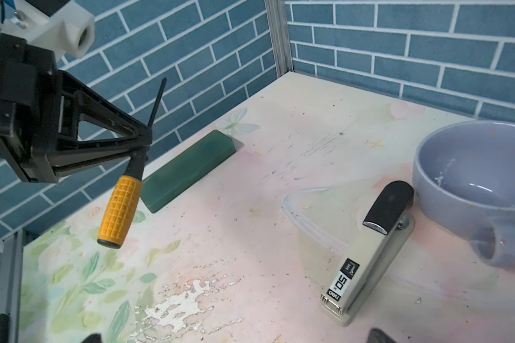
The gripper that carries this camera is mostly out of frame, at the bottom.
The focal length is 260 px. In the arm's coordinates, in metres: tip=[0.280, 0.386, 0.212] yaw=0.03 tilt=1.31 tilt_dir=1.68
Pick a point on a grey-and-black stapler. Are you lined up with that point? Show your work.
Grey-and-black stapler: pixel (372, 249)
Going straight down, the gripper lands: below the picture
Error right in the picture ≈ 0.105 m
Error up in the picture ≈ 0.119 m
Picture right, in the arm's axes = (cos(yaw), sin(yaw)) = (cos(0.03), sin(0.03)) = (1.000, 0.030)
Picture up, in the arm's axes = (-sin(yaw), cos(yaw)) = (-0.030, 1.000)
Move = error right · picture right + error up · picture up = 0.105 · (1.000, 0.030) + 0.119 · (-0.030, 1.000) = (0.101, 0.122) m
Target = tip + move = (0.280, 0.386) + (0.101, 0.122) = (0.381, 0.508) m
Distance to move = √(0.101² + 0.122²) = 0.158 m
Lined up (within 0.02 m)? 0.158 ≥ 0.02, so no
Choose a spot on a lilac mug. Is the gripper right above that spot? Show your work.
Lilac mug: pixel (493, 176)
Going straight down, the gripper lands: below the picture
Error right in the picture ≈ 0.257 m
Error up in the picture ≈ 0.186 m
Picture right, in the arm's axes = (cos(yaw), sin(yaw)) = (cos(0.03), sin(0.03)) = (1.000, 0.030)
Picture up, in the arm's axes = (-sin(yaw), cos(yaw)) = (-0.030, 1.000)
Move = error right · picture right + error up · picture up = 0.257 · (1.000, 0.030) + 0.186 · (-0.030, 1.000) = (0.251, 0.194) m
Target = tip + move = (0.280, 0.386) + (0.251, 0.194) = (0.531, 0.580) m
Distance to move = √(0.251² + 0.194²) = 0.317 m
Lined up (within 0.02 m)? 0.317 ≥ 0.02, so no
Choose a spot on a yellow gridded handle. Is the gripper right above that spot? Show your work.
Yellow gridded handle: pixel (119, 209)
Going straight down, the gripper lands: below the picture
Error right in the picture ≈ -0.092 m
Error up in the picture ≈ 0.106 m
Picture right, in the arm's axes = (cos(yaw), sin(yaw)) = (cos(0.03), sin(0.03)) = (1.000, 0.030)
Picture up, in the arm's axes = (-sin(yaw), cos(yaw)) = (-0.030, 1.000)
Move = error right · picture right + error up · picture up = -0.092 · (1.000, 0.030) + 0.106 · (-0.030, 1.000) = (-0.095, 0.103) m
Target = tip + move = (0.280, 0.386) + (-0.095, 0.103) = (0.185, 0.489) m
Distance to move = √((-0.095)² + 0.103²) = 0.140 m
Lined up (within 0.02 m)? 0.140 ≥ 0.02, so no
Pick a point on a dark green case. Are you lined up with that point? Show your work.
Dark green case: pixel (190, 168)
Going straight down, the gripper lands: below the picture
Error right in the picture ≈ -0.122 m
Error up in the picture ≈ 0.352 m
Picture right, in the arm's axes = (cos(yaw), sin(yaw)) = (cos(0.03), sin(0.03)) = (1.000, 0.030)
Picture up, in the arm's axes = (-sin(yaw), cos(yaw)) = (-0.030, 1.000)
Move = error right · picture right + error up · picture up = -0.122 · (1.000, 0.030) + 0.352 · (-0.030, 1.000) = (-0.133, 0.348) m
Target = tip + move = (0.280, 0.386) + (-0.133, 0.348) = (0.147, 0.734) m
Distance to move = √((-0.133)² + 0.348²) = 0.373 m
Lined up (within 0.02 m)? 0.373 ≥ 0.02, so no
